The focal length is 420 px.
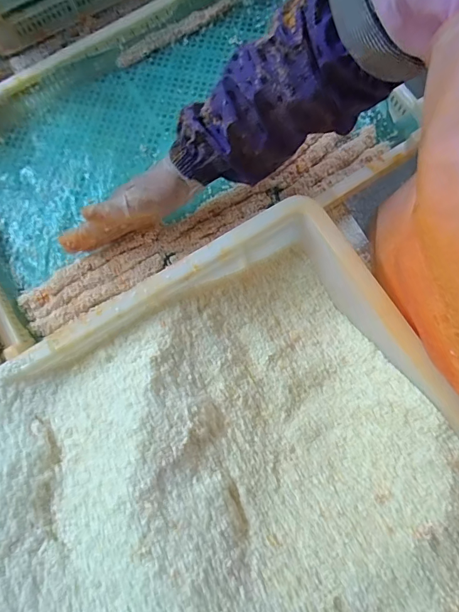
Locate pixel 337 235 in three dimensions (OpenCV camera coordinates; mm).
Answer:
(108, -71, 411)

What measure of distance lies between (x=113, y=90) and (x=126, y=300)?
38.6 cm

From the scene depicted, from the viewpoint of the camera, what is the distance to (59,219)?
23.59 inches

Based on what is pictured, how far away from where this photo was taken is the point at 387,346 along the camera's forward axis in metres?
0.43

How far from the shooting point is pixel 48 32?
684 mm

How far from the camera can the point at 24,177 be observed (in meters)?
0.63

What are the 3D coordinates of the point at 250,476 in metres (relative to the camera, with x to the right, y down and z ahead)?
(0.022, 0.166, 0.420)

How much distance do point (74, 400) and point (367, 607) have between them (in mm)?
322

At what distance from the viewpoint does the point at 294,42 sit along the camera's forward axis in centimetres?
37.7

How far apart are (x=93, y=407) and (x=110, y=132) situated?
0.40m

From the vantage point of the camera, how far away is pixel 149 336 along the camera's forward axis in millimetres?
443

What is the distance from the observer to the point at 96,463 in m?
0.39

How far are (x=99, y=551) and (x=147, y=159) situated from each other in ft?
1.56

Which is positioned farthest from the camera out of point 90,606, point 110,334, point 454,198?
point 110,334

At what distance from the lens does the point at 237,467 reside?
1.380 ft

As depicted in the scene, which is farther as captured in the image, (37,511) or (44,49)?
(44,49)

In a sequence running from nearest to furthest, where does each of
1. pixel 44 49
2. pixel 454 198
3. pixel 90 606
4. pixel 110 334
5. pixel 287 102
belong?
pixel 454 198
pixel 90 606
pixel 287 102
pixel 110 334
pixel 44 49

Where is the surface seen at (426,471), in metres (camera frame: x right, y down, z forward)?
(0.185, 0.154, 0.390)

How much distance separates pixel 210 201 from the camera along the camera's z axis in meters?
0.56

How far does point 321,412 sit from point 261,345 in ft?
0.32

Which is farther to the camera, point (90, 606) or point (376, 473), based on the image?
point (376, 473)

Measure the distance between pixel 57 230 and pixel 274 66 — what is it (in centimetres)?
36.8

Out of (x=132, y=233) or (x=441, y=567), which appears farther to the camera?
(x=132, y=233)
